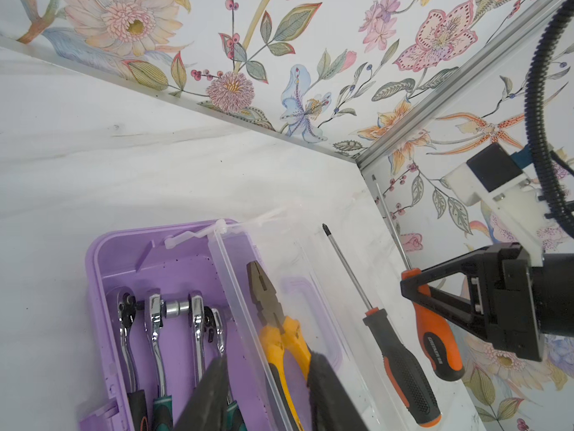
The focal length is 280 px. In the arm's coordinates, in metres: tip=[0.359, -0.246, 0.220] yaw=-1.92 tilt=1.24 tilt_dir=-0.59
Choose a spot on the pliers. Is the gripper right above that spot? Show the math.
Pliers: pixel (280, 335)
Where the gripper would land: (116, 429)
Gap right in the picture ~ 0.096 m
Gap up in the picture ~ 0.061 m
Picture right, in the arm's axes = (cos(yaw), sin(yaw)) = (cos(-1.92), sin(-1.92)) = (-0.342, -0.940)
Picture up, in the arm's axes = (-sin(yaw), cos(yaw)) = (0.940, -0.342)
Move = gap right * picture right + gap up * picture up = 0.096 * (-0.342, -0.940) + 0.061 * (0.940, -0.342) = (0.025, -0.111) m
Target = tip + move = (0.359, -0.246) + (0.025, -0.111) = (0.384, -0.357) m
Distance to move = sqrt(0.025**2 + (-0.111)**2) = 0.114 m
Lined up (within 0.02 m)? 0.114 >= 0.02, so no
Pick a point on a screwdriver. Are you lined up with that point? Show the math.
Screwdriver: pixel (403, 369)
Where the gripper would land: (116, 429)
Gap right in the picture ~ 0.206 m
Gap up in the picture ~ 0.040 m
Picture right, in the arm's axes = (cos(yaw), sin(yaw)) = (cos(-1.92), sin(-1.92)) = (-0.342, -0.940)
Picture up, in the arm's axes = (-sin(yaw), cos(yaw)) = (0.940, -0.342)
Move = gap right * picture right + gap up * picture up = 0.206 * (-0.342, -0.940) + 0.040 * (0.940, -0.342) = (-0.033, -0.207) m
Target = tip + move = (0.359, -0.246) + (-0.033, -0.207) = (0.326, -0.453) m
Distance to move = sqrt((-0.033)**2 + (-0.207)**2) = 0.210 m
Lined up (within 0.02 m)? 0.210 >= 0.02, so no
